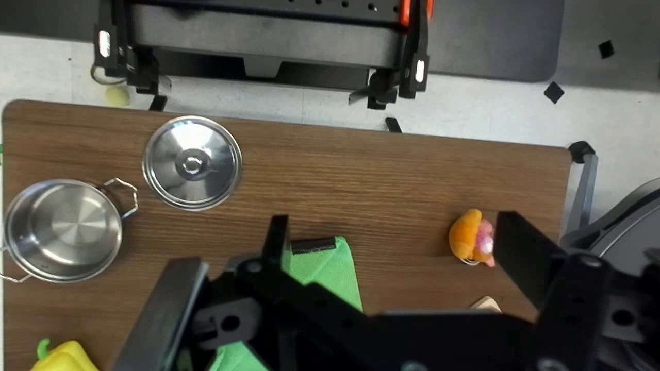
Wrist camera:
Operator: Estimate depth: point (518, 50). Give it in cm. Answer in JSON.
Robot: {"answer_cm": 42.3}
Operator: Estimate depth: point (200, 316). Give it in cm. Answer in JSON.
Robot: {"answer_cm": 9.7}
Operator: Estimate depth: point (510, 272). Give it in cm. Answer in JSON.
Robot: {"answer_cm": 15.3}
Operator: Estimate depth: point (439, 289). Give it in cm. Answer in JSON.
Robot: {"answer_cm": 47.0}
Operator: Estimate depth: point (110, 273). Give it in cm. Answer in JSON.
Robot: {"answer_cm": 38.8}
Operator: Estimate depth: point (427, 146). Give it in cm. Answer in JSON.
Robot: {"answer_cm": 44.6}
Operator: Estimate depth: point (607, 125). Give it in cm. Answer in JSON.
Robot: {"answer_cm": 129.3}
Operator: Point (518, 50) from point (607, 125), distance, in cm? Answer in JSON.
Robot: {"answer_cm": 113.7}
